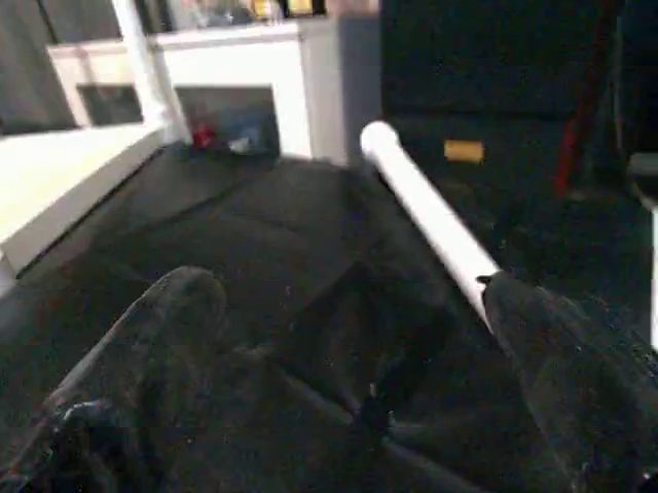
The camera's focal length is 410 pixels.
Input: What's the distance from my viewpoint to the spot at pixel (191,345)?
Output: 3.0in.
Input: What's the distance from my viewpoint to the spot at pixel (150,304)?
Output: 3.0in.
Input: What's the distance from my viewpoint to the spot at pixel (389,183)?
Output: 16.9in.
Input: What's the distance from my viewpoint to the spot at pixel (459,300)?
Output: 10.9in.
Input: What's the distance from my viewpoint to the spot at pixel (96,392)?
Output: 2.2in.
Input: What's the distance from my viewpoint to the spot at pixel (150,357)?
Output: 2.6in.
